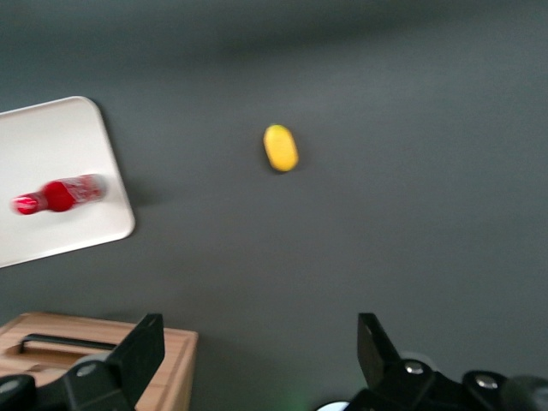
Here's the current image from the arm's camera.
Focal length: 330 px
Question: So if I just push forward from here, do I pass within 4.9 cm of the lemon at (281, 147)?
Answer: No

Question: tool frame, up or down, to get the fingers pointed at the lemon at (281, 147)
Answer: Up

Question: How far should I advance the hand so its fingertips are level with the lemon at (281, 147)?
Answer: Around 43.0 cm

